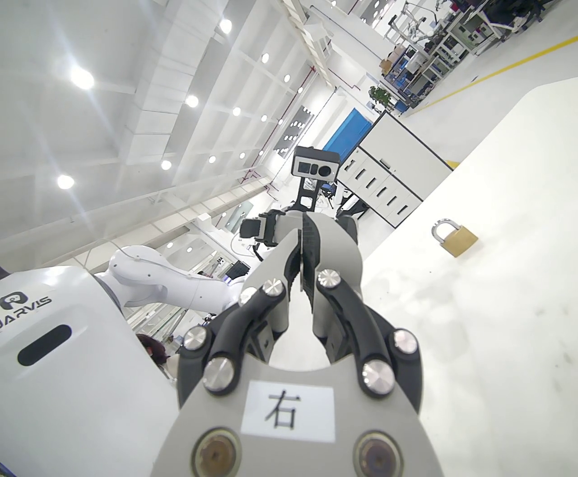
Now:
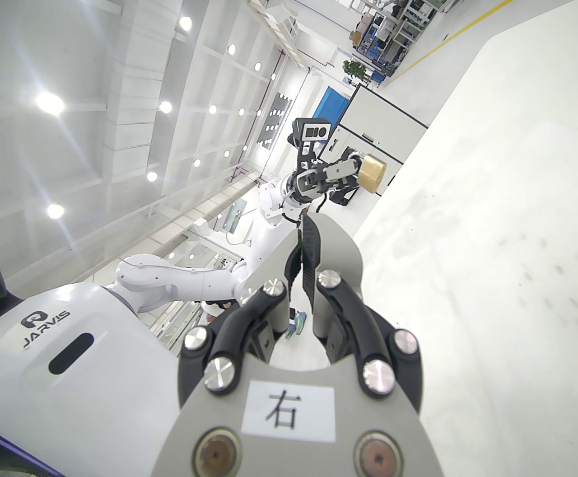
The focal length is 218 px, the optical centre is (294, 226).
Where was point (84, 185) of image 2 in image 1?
[98, 162]
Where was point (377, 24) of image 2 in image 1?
[409, 56]
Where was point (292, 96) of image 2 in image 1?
[315, 111]
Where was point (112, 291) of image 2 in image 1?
[101, 280]
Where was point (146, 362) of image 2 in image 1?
[122, 365]
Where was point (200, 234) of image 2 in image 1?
[202, 228]
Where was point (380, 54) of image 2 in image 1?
[407, 85]
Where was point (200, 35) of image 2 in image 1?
[237, 39]
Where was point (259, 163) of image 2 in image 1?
[272, 170]
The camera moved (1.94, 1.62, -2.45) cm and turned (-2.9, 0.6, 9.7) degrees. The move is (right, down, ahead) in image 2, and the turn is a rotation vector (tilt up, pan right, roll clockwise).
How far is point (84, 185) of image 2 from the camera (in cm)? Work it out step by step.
Same point in image 1: (98, 162)
Lens distortion: too large to triangulate
Depth ≈ 347.2 cm
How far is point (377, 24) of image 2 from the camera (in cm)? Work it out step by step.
Same point in image 1: (409, 56)
Lens distortion: too large to triangulate
Depth ≈ 466.2 cm
